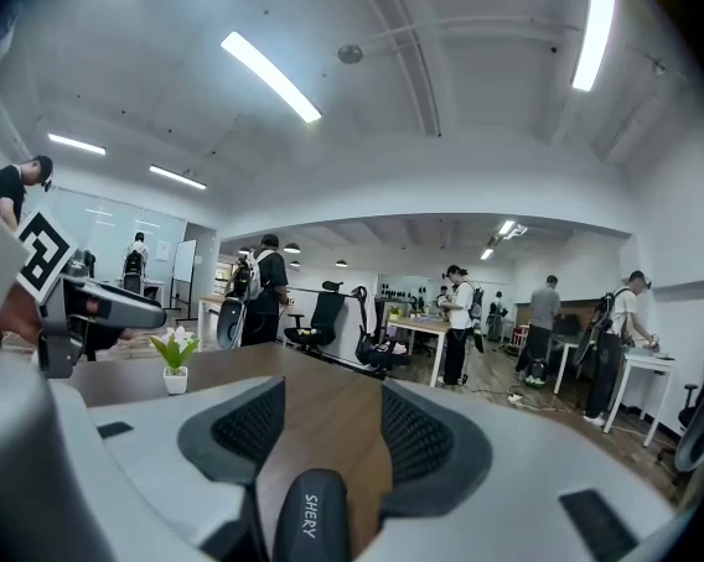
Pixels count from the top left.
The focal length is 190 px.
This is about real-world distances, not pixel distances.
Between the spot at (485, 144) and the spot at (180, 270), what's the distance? About 19.0 ft apart.
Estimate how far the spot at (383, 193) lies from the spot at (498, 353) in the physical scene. Close to 15.3 ft.
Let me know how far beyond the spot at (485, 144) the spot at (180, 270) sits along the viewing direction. Close to 3.9 ft.
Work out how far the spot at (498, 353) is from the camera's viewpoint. That's 12.9 ft.
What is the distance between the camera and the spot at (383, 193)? I'd estimate 8.2 ft.
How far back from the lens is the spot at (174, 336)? Estimated at 0.9 ft.
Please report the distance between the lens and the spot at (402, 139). That's 7.9 ft.
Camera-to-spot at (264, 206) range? Somewhere near 12.1 ft.
